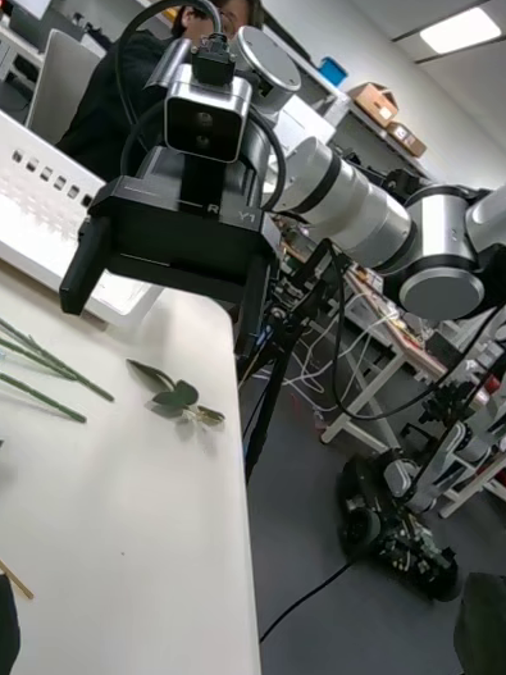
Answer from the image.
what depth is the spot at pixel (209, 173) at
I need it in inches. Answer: Roughly 12.3 in
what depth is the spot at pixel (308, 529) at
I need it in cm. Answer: Roughly 207.7 cm
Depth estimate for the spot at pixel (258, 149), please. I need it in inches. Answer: Roughly 13.8 in
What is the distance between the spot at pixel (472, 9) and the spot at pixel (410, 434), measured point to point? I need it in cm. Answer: Roughly 352.8 cm
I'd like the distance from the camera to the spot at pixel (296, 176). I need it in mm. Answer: Roughly 458 mm
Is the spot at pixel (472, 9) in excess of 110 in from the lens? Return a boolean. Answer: True
